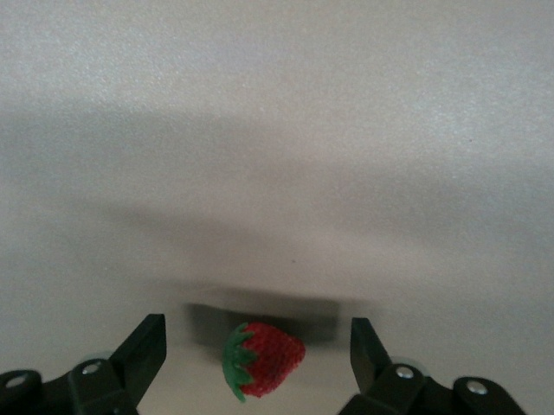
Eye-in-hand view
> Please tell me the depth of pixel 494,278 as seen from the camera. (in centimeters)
14.8 centimeters
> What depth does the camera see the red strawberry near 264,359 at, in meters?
0.140 meters
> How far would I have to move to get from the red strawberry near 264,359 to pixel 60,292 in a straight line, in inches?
4.1 inches
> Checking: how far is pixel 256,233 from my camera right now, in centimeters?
14.8 centimeters
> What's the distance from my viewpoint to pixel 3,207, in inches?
5.9 inches
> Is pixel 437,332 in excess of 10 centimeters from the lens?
yes
